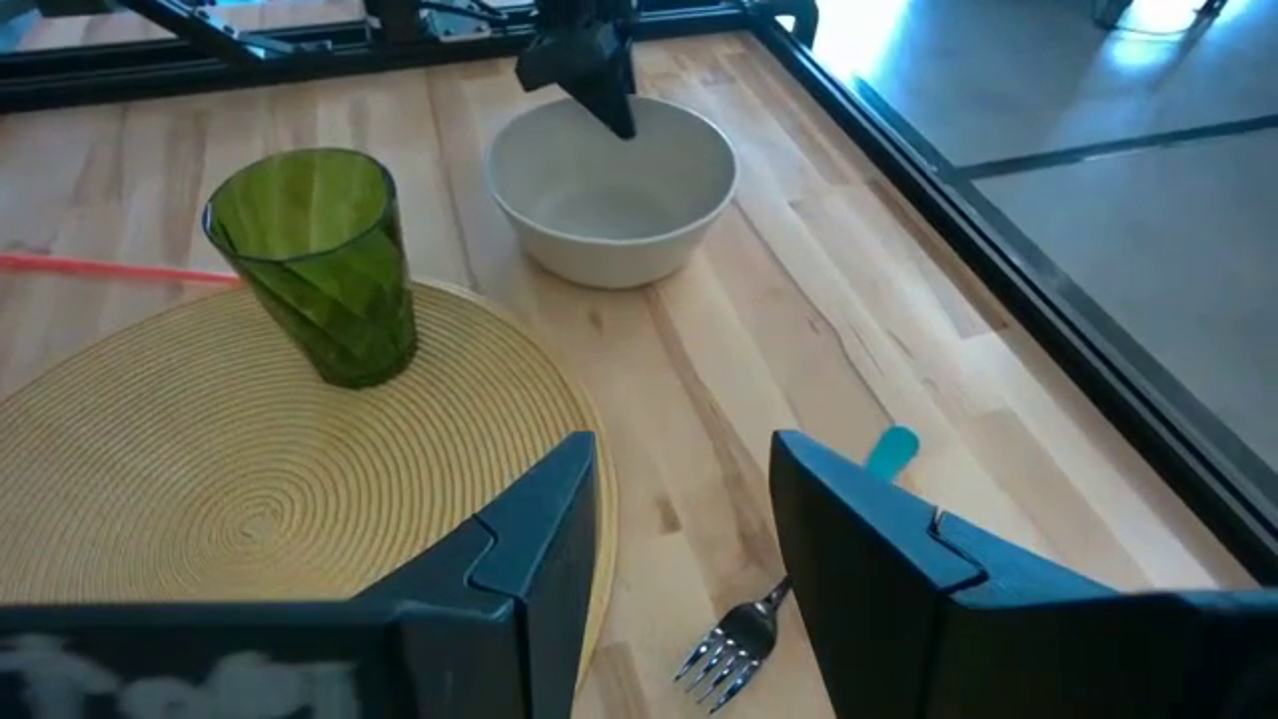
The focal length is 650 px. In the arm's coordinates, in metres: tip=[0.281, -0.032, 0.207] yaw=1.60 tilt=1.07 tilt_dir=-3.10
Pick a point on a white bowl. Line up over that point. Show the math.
White bowl: pixel (610, 200)
Where the gripper would land: below the picture
Error right in the picture: about -0.034 m
Error up in the picture: about 0.363 m
Picture right, in the arm's axes = (cos(yaw), sin(yaw)) = (cos(1.60), sin(1.60)) = (-0.029, 1.000)
Picture up, in the arm's axes = (-sin(yaw), cos(yaw)) = (-1.000, -0.029)
Move = error right * picture right + error up * picture up = -0.034 * (-0.029, 1.000) + 0.363 * (-1.000, -0.029) = (-0.362, -0.045) m
Target = tip + move = (0.281, -0.032) + (-0.362, -0.045) = (-0.081, -0.077) m
Length of the move = sqrt((-0.362)^2 + (-0.045)^2) = 0.365 m
Lined up to begin with (within 0.02 m)? 0.365 >= 0.02, so no
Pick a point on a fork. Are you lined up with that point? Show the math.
Fork: pixel (739, 646)
Where the gripper would land: below the picture
Error right in the picture: about 0.034 m
Error up in the picture: about 0.037 m
Picture right, in the arm's axes = (cos(yaw), sin(yaw)) = (cos(1.60), sin(1.60)) = (-0.029, 1.000)
Picture up, in the arm's axes = (-sin(yaw), cos(yaw)) = (-1.000, -0.029)
Move = error right * picture right + error up * picture up = 0.034 * (-0.029, 1.000) + 0.037 * (-1.000, -0.029) = (-0.038, 0.033) m
Target = tip + move = (0.281, -0.032) + (-0.038, 0.033) = (0.243, 0.001) m
Length of the move = sqrt((-0.038)^2 + 0.033^2) = 0.050 m
Lined up (within 0.02 m)? 0.050 >= 0.02, so no
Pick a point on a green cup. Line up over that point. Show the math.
Green cup: pixel (304, 210)
Where the gripper would land: below the picture
Error right in the picture: about -0.196 m
Error up in the picture: about 0.236 m
Picture right, in the arm's axes = (cos(yaw), sin(yaw)) = (cos(1.60), sin(1.60)) = (-0.029, 1.000)
Picture up, in the arm's axes = (-sin(yaw), cos(yaw)) = (-1.000, -0.029)
Move = error right * picture right + error up * picture up = -0.196 * (-0.029, 1.000) + 0.236 * (-1.000, -0.029) = (-0.230, -0.203) m
Target = tip + move = (0.281, -0.032) + (-0.230, -0.203) = (0.051, -0.235) m
Length of the move = sqrt((-0.230)^2 + (-0.203)^2) = 0.307 m
Lined up to begin with (within 0.02 m)? 0.307 >= 0.02, so no
